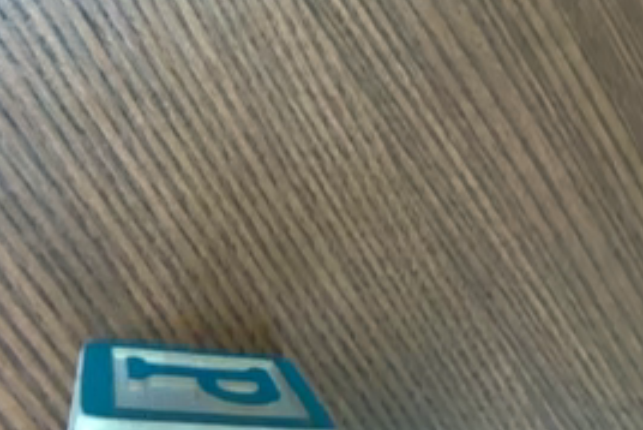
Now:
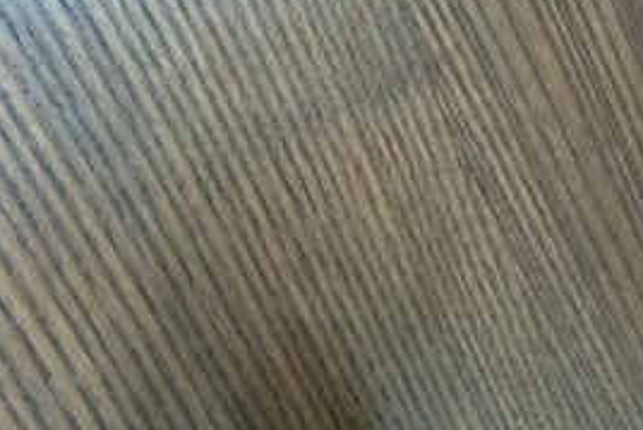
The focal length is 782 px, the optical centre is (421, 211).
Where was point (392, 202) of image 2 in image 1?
[209, 28]
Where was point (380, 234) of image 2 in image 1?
[199, 63]
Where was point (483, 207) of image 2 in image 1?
[316, 31]
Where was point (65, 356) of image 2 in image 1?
out of view
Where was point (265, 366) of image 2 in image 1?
[82, 214]
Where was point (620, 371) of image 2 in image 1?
[499, 210]
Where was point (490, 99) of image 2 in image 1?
out of view
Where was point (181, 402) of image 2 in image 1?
out of view
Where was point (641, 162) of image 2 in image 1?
out of view
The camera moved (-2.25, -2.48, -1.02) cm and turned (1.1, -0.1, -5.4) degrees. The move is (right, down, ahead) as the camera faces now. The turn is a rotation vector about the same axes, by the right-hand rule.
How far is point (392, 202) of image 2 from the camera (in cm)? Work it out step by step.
Match in image 1: (209, 28)
Lens distortion: small
Without the rotation = (209, 28) rotated by (-1.1, 0.1, 5.4) degrees = (229, 25)
Parallax in y = 25 - 202 = -177 px
Pixels from centre = 25 - 211 = -186 px
Depth = (focal length * move down - pixels from centre * move ahead) / parallax = (782 * (-2.48) - (-186) * (-1.02)) / (-177) = (-1939.36 - 189.72) / (-177) = -2129.08 / (-177) = 12.0 cm
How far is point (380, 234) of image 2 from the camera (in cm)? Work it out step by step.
Match in image 1: (199, 63)
Lens distortion: small
Without the rotation = (199, 63) rotated by (-1.1, 0.1, 5.4) degrees = (215, 58)
Parallax in y = 58 - 234 = -176 px
Pixels from centre = 58 - 211 = -153 px
Depth = (focal length * move down - pixels from centre * move ahead) / parallax = (782 * (-2.48) - (-153) * (-1.02)) / (-176) = (-1939.36 - 156.06) / (-176) = -2095.42 / (-176) = 11.9 cm
